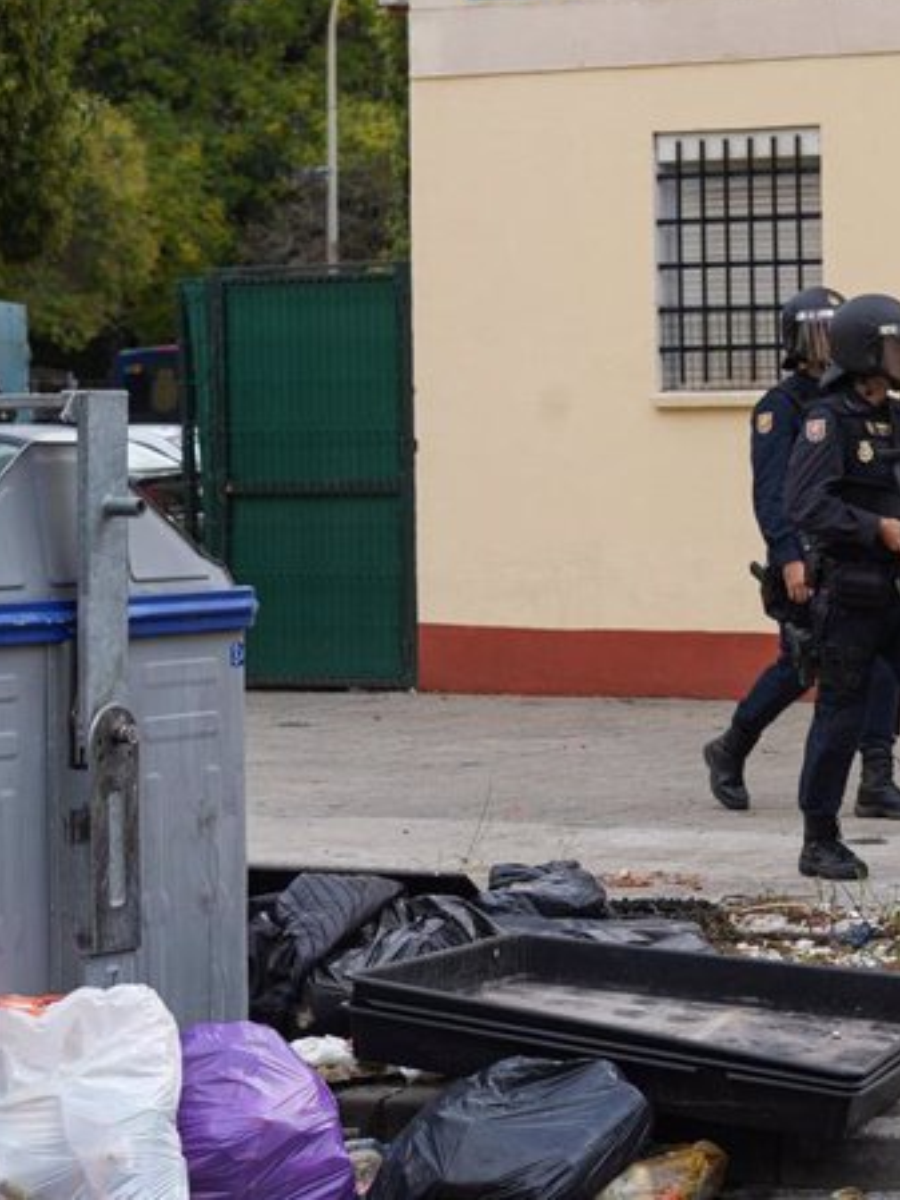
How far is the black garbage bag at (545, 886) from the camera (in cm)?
1465.5
